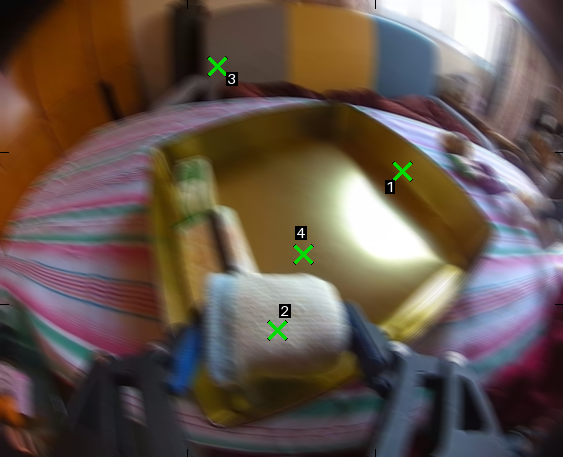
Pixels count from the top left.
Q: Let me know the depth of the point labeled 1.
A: 227 mm
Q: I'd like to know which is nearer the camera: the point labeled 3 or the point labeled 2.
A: the point labeled 2
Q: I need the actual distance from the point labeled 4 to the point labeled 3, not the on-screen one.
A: 972 mm
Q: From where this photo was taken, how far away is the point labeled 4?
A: 185 mm
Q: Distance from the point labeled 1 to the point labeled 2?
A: 245 mm
